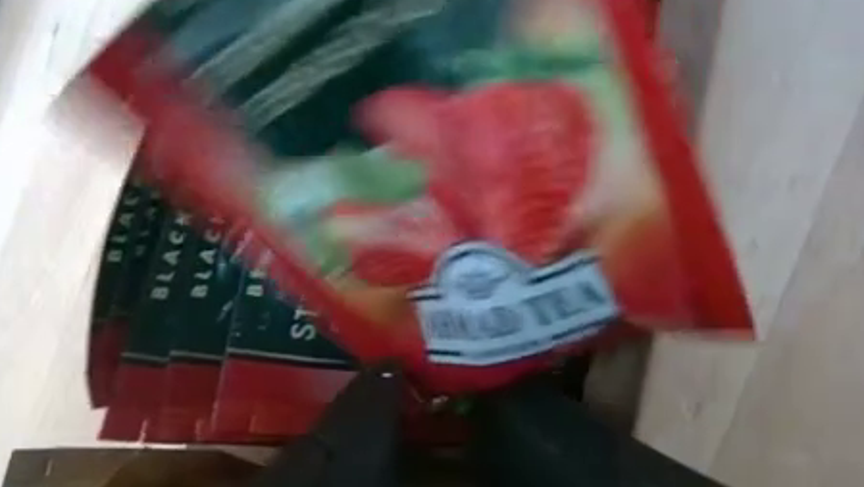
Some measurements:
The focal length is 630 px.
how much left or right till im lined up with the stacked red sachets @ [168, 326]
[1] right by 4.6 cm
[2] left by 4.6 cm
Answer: [2]
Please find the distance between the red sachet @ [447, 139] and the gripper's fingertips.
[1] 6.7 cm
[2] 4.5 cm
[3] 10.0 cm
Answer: [2]
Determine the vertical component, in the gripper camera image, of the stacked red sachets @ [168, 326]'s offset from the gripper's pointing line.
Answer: Up by 0.7 cm.
